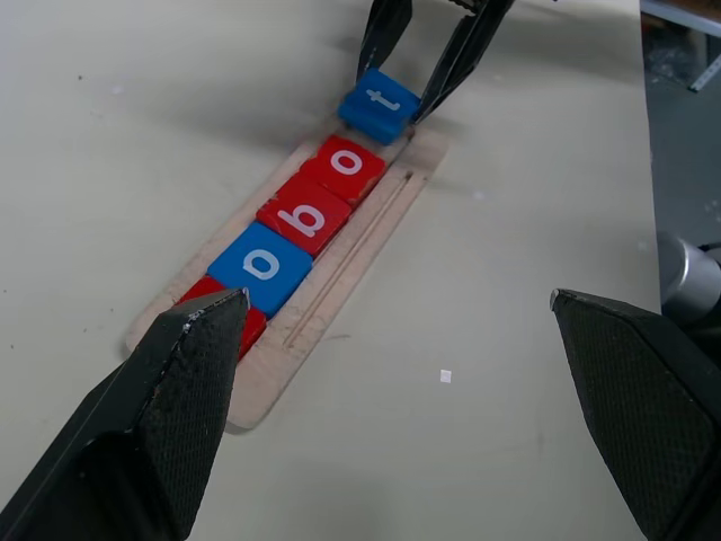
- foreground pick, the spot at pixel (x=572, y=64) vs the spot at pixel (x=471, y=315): The spot at pixel (x=471, y=315).
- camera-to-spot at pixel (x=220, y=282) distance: 16.8 centimeters.
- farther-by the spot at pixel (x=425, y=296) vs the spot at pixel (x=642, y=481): 11.8 centimeters.
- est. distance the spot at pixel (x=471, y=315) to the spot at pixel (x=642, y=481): 11.8 centimeters.
